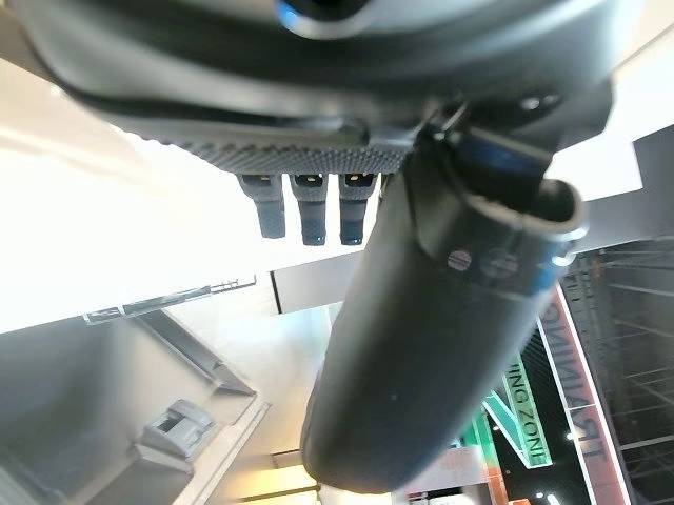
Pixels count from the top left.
Operator: Which is further off, the surface at x=367, y=385 or the surface at x=586, y=91?
Robot: surface at x=367, y=385
Operator: Compare the surface at x=411, y=162 with the surface at x=323, y=189: which one is closer to the camera?
Robot: surface at x=411, y=162
Operator: depth of the surface at x=477, y=374
Answer in centimetres.
Robot: 6.2
